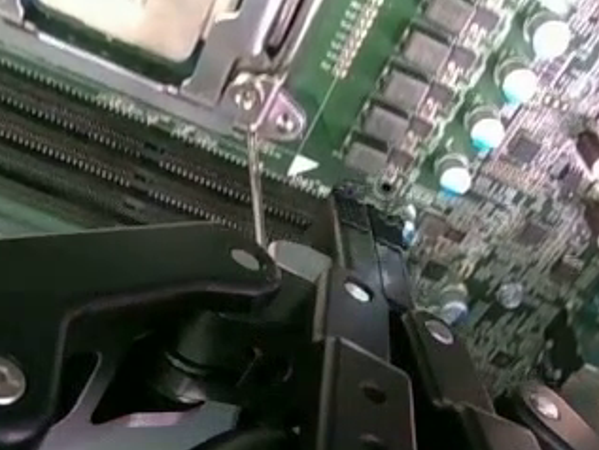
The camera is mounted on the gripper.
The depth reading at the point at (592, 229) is 20.0 cm.
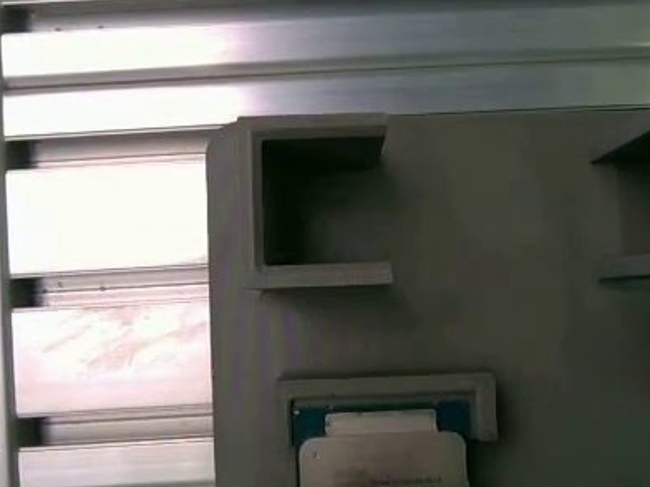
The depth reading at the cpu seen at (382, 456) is 16.2 cm.
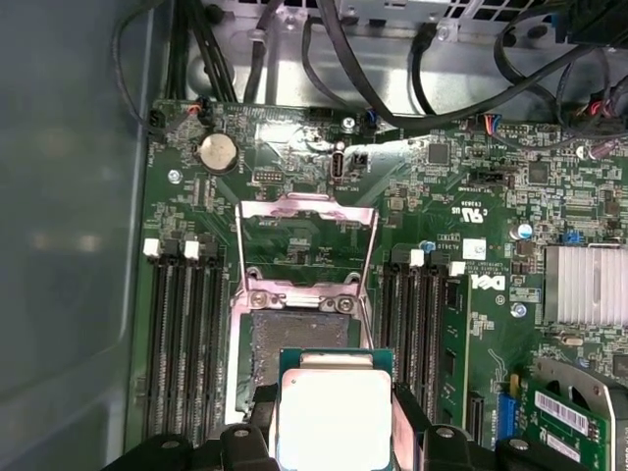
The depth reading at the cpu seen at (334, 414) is 14.7 cm.
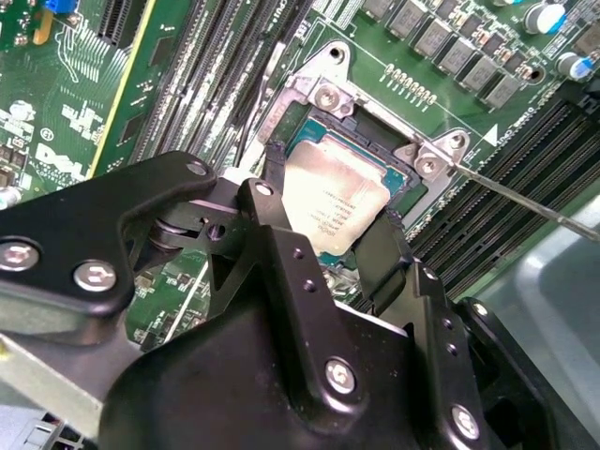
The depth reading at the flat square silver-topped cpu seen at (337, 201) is 14.3 cm.
